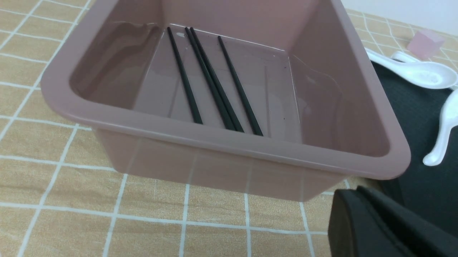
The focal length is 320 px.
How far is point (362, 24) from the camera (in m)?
0.59
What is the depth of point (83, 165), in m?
0.25
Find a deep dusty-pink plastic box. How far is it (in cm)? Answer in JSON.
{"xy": [229, 150], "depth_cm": 18.3}
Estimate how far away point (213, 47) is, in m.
0.42
